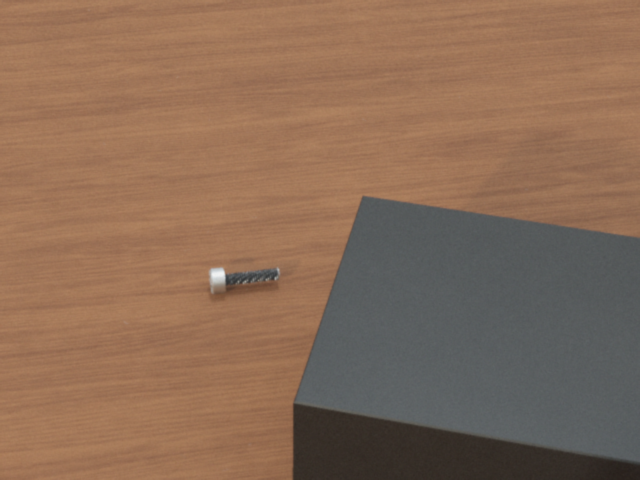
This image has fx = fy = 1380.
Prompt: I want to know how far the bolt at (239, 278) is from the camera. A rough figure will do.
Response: about 81 centimeters

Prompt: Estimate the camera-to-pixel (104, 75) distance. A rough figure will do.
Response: about 100 centimeters

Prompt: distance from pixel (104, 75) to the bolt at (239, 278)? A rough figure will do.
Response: about 26 centimeters

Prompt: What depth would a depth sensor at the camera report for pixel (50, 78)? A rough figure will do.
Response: about 99 centimeters

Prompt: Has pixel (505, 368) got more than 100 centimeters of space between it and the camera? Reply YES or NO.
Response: NO

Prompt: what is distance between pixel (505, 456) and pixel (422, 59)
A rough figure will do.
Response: about 47 centimeters

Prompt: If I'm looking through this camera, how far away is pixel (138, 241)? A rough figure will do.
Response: about 85 centimeters

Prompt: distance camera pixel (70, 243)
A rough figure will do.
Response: about 85 centimeters

